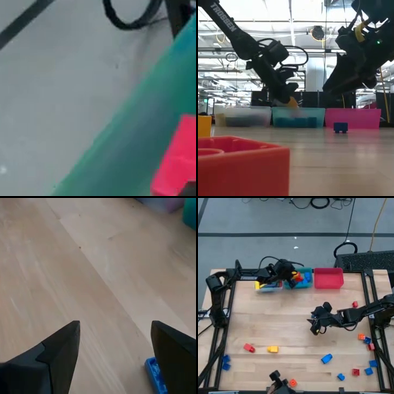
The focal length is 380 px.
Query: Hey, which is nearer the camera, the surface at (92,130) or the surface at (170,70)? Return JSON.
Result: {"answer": "surface at (170,70)"}
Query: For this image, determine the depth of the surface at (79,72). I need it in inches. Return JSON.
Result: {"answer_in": 52.6}
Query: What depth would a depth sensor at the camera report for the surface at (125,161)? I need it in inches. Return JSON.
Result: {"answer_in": 6.4}
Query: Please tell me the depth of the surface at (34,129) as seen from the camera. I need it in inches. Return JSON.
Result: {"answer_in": 50.1}
